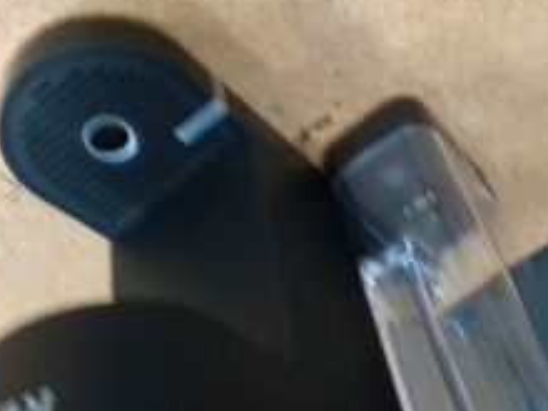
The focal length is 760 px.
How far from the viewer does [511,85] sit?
0.488 meters

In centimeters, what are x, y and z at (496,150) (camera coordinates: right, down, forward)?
(15.4, -3.8, 52.4)

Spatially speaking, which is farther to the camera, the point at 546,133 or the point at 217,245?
the point at 546,133

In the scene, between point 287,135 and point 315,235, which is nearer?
point 315,235

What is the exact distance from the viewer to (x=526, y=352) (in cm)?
33.6

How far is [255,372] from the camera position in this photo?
0.950 feet

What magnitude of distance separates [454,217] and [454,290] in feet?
0.214

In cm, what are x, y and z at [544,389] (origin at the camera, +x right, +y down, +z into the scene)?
(11.6, 7.9, 32.1)

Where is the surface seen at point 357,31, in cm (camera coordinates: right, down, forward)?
(4.8, -10.0, 44.4)

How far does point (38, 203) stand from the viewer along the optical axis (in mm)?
494

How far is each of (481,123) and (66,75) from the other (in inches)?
10.47

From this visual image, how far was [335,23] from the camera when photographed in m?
0.439

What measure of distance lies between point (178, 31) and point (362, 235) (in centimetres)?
16.9

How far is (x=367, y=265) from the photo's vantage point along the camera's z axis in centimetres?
36.4

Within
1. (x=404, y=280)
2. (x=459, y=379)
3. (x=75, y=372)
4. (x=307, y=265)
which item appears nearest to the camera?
(x=75, y=372)

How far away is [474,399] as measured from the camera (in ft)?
0.965

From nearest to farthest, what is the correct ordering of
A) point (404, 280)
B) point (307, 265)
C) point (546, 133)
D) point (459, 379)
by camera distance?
point (459, 379), point (404, 280), point (307, 265), point (546, 133)

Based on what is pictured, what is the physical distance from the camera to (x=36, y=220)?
1.650 feet

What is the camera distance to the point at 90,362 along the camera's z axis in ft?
0.838

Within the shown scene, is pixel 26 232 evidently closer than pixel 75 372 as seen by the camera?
No

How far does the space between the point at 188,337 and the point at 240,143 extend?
186mm

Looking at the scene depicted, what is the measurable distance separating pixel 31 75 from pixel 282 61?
0.459 ft

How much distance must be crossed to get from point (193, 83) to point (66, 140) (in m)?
0.078
